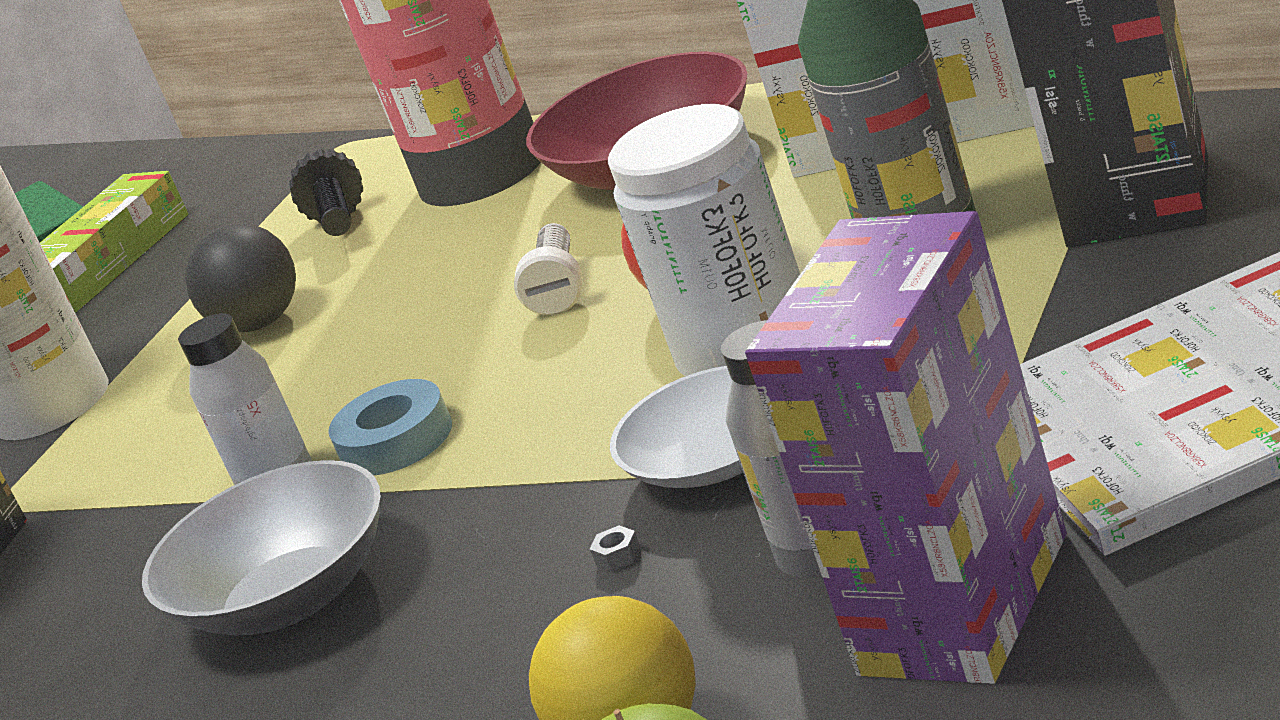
### What's the distance to the bowl at pixel <266, 549> from the camera position? Say it as you would aloud.
one hundred thirteen centimetres

### Which lies at the greater depth: the ball at pixel <241, 275> or pixel <1053, 407>?
the ball at pixel <241, 275>

### By what amount is pixel <356, 501> deeper than the box at pixel <911, 445>? Say it as you would aloud.
twenty-nine centimetres

